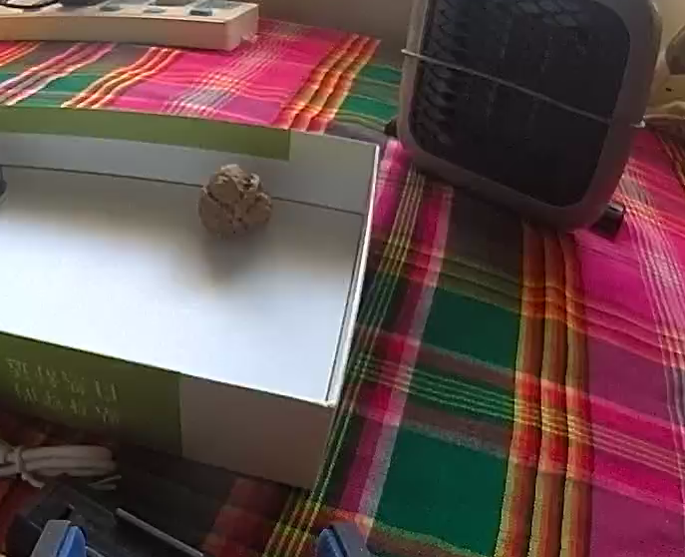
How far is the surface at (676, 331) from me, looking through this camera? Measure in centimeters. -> 25.5
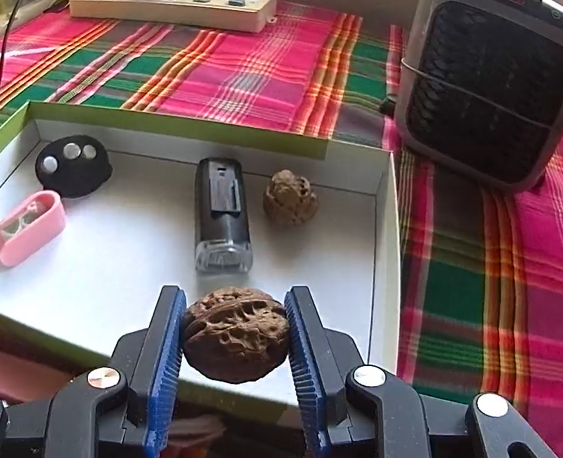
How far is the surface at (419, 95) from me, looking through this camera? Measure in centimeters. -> 24.7
